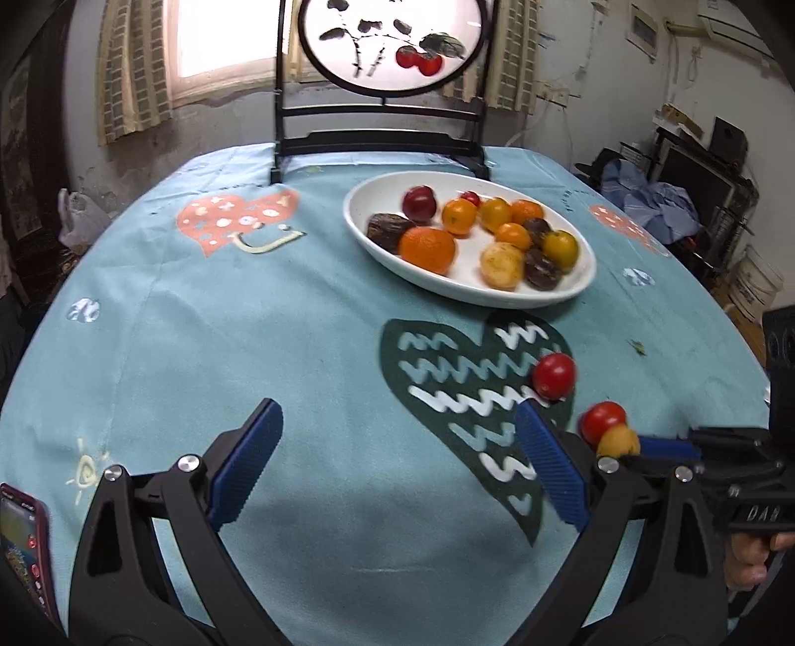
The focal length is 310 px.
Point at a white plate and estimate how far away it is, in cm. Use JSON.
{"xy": [382, 194], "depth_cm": 32.7}
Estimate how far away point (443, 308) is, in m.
0.226
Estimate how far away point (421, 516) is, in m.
0.124
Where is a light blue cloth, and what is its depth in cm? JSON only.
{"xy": [365, 534], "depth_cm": 11.5}
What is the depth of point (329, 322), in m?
0.207
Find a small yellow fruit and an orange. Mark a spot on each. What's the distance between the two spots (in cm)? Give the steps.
Small yellow fruit: pixel (619, 440), depth ~ 11.7 cm
Orange: pixel (426, 247), depth ~ 22.2 cm
Difference in the image plane ~ 14.8 cm
Depth difference = 22.2 - 11.7 = 10.5 cm
Straight-line distance = sqrt(difference in the image plane**2 + depth difference**2) = sqrt(14.8**2 + 10.5**2) = 18.1 cm
